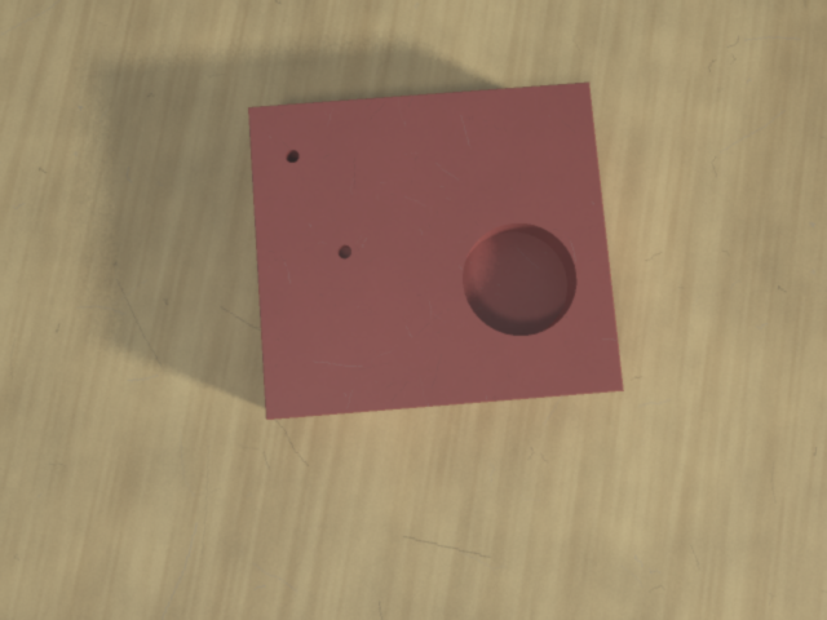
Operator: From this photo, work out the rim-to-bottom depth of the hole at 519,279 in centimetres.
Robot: About 1.5 centimeters.
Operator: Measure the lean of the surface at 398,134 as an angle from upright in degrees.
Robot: About 90 deg.
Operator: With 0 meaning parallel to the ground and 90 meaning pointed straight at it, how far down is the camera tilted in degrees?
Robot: About 84 deg.
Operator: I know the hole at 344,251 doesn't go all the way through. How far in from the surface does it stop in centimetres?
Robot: About 0.4 centimeters.
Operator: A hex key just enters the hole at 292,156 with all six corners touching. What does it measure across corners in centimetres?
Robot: About 0.5 centimeters.
